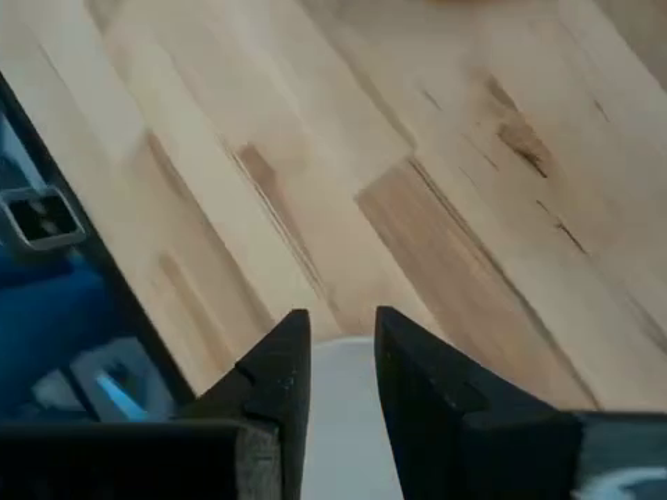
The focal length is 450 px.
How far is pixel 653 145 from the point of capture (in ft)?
0.63

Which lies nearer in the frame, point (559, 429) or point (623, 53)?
point (559, 429)

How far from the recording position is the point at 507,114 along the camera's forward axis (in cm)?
21.0

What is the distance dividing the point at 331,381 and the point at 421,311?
7.4cm

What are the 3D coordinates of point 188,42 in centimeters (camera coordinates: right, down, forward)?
(-8.9, -12.6, 26.7)

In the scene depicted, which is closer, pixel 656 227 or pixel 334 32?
pixel 656 227

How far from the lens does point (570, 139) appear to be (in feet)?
0.67

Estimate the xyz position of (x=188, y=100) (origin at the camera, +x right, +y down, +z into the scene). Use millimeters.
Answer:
(-91, -93, 275)

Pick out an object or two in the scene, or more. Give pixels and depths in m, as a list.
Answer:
- beige-grey plate (341, 382): 0.272 m

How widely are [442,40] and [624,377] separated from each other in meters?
0.18

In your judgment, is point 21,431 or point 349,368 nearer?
point 21,431

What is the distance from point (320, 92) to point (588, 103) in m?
0.12

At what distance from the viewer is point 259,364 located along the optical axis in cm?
7.3

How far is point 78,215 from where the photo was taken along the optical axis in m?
0.32

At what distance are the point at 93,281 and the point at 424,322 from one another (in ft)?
0.80

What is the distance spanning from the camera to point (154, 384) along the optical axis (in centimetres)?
33.1

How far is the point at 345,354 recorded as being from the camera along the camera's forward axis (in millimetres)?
267

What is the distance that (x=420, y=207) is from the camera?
0.767 ft
